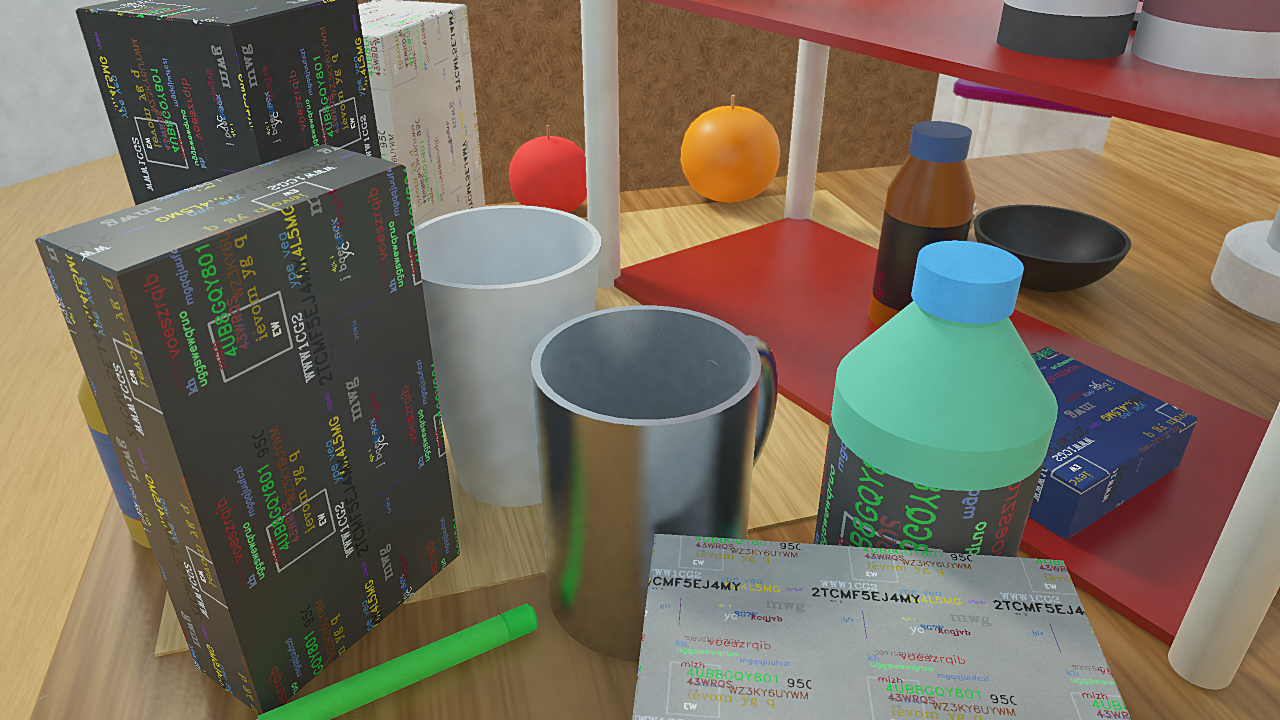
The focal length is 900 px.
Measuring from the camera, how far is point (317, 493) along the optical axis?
11.51 inches

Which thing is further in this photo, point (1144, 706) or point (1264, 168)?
point (1264, 168)

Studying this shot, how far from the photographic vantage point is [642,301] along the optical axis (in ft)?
1.823

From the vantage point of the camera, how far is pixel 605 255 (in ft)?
1.854

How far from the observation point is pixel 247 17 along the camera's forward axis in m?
0.309

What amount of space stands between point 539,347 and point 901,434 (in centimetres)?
12.2

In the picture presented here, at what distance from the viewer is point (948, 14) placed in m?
0.404

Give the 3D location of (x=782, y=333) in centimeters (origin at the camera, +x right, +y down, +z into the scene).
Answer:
(8.2, -1.5, 51.6)

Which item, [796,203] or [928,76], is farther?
[928,76]

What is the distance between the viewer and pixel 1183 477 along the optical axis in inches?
15.92

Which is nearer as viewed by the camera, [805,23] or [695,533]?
[695,533]

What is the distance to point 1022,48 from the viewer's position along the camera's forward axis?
33.9 cm

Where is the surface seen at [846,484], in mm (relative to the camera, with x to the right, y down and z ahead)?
(67, 41, 294)

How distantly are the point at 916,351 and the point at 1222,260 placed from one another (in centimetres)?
41.1

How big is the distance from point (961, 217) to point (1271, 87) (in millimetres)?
184

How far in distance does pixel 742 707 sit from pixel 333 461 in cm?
15.2

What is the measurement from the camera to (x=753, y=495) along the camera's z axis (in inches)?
15.82
